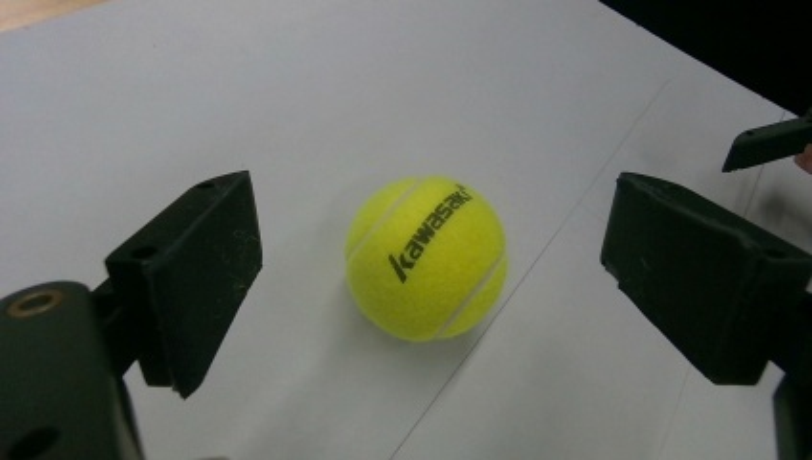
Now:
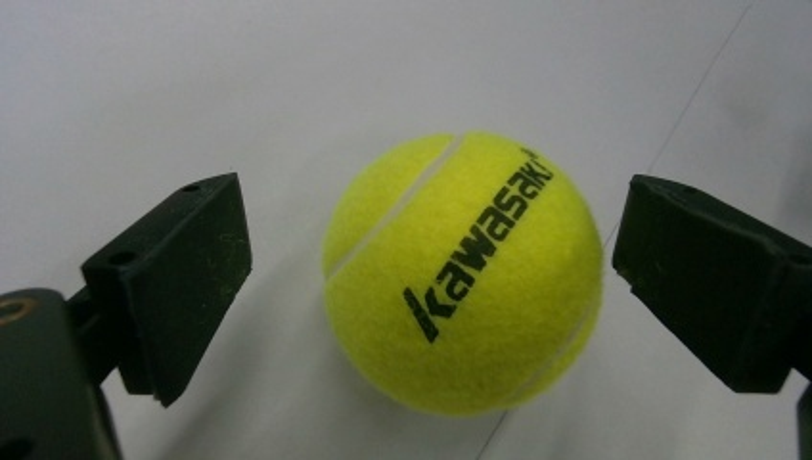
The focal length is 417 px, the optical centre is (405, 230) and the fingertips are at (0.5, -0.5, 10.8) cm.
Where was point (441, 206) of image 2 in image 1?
[407, 213]
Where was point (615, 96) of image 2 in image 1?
[553, 152]
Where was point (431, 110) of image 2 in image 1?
[415, 164]
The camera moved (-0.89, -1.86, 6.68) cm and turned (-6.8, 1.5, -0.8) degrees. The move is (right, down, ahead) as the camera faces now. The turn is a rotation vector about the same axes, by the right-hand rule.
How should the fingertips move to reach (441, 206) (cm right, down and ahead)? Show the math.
Same point in image 1: (407, 213)
Lens distortion: small
Without the rotation = (407, 213) rotated by (6.8, -1.5, 0.8) degrees = (397, 163)
Parallax in x = 397 − 441 = -44 px
Pixels from centre = 397 − 405 = -8 px
Depth = (focal length × move right − pixels from centre × move ahead) ÷ parallax = (417 × (-0.89) − (-8) × 6.68) ÷ (-44) = (-371.13 − (-53.44)) ÷ (-44) = -317.69 ÷ (-44) = 7.2 cm
Right of the camera = (x − centre x) × depth ÷ focal length = (441 − 405) × 7.2 ÷ 417 = 0.6 cm
Down from the camera = (y − centre y) × depth ÷ focal length = (206 − 230) × 7.2 ÷ 417 = -0.4 cm
From the fingertips = (right, down, depth) − fingertips = (0.6, -0.4, 7.2) − (0.5, -0.5, 10.8) = (0.1, 0.1, -3.6) cm
Between the fingers? maybe
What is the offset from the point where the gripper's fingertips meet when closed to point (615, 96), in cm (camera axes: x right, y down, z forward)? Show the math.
Same point in image 1: (553, 152)
Lens distortion: small
Without the rotation = (553, 152) rotated by (6.8, -1.5, 0.8) degrees = (546, 102)
Parallax in x = 546 − 615 = -69 px
Pixels from centre = 546 − 405 = 141 px
Depth = (focal length × move right − pixels from centre × move ahead) ÷ parallax = (417 × (-0.89) − 141 × 6.68) ÷ (-69) = (-371.13 − 941.88) ÷ (-69) = -1313.01 ÷ (-69) = 19.0 cm
Right of the camera = (x − centre x) × depth ÷ focal length = (615 − 405) × 19.0 ÷ 417 = 9.6 cm
Down from the camera = (y − centre y) × depth ÷ focal length = (96 − 230) × 19.0 ÷ 417 = -6.1 cm
From the fingertips = (right, down, depth) − fingertips = (9.6, -6.1, 19.0) − (0.5, -0.5, 10.8) = (9.1, -5.6, 8.2) cm
Between the fingers? no
